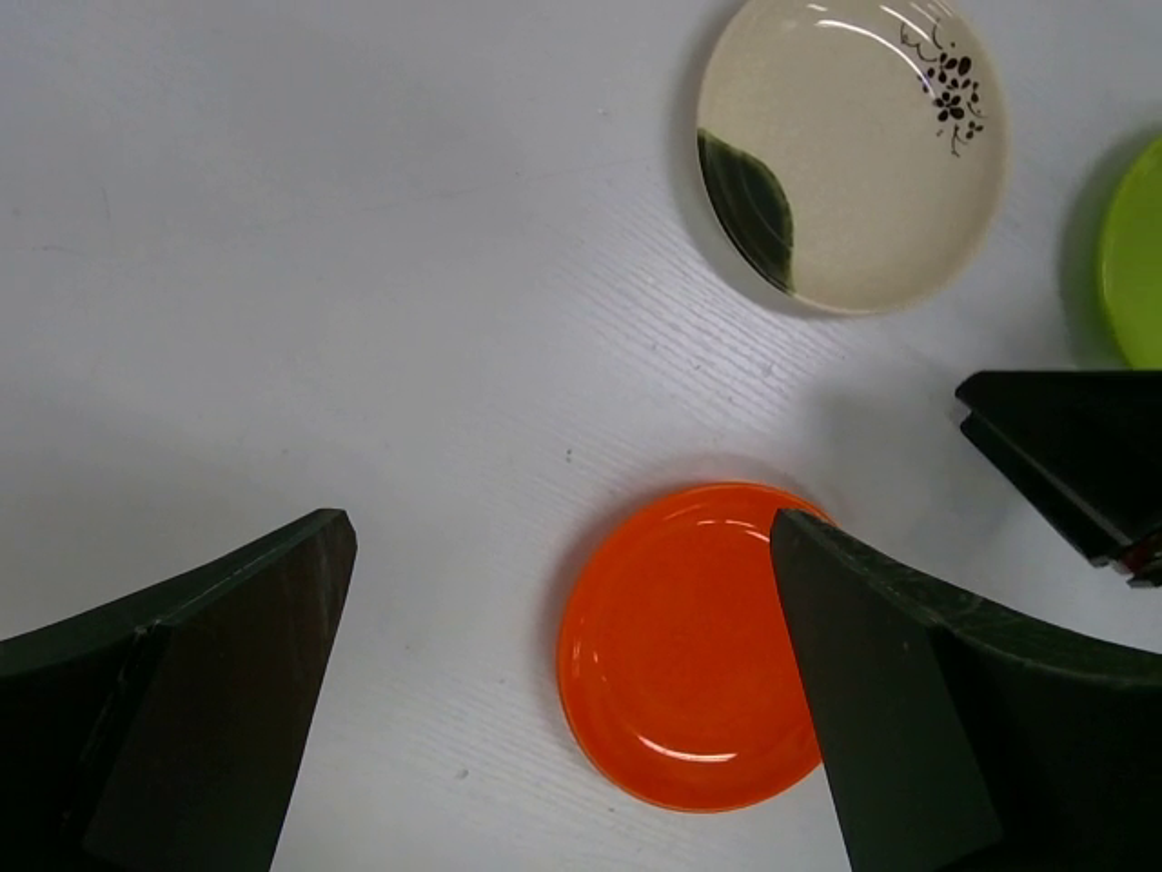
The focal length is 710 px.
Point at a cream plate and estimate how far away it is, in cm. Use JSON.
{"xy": [854, 128], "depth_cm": 31.9}
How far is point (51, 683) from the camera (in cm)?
6.8
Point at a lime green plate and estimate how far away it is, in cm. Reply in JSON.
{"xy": [1132, 237], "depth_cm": 34.9}
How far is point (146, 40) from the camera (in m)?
0.263
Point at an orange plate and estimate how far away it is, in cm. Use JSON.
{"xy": [683, 700], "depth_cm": 32.0}
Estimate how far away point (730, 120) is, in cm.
30.7
